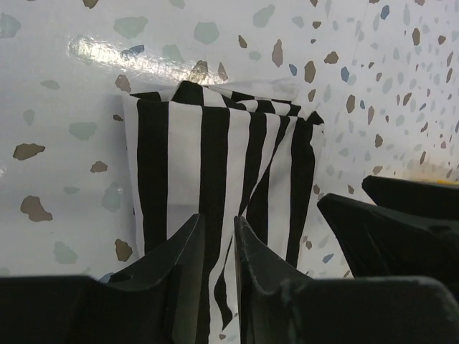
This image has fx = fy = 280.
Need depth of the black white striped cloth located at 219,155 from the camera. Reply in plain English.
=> 17.1 cm.
